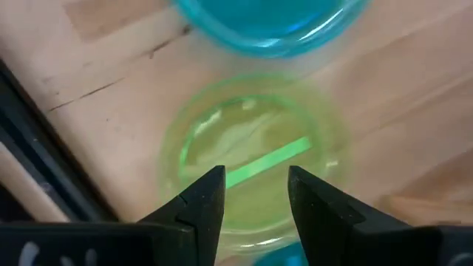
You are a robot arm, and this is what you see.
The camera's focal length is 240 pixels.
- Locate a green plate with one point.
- (251,154)
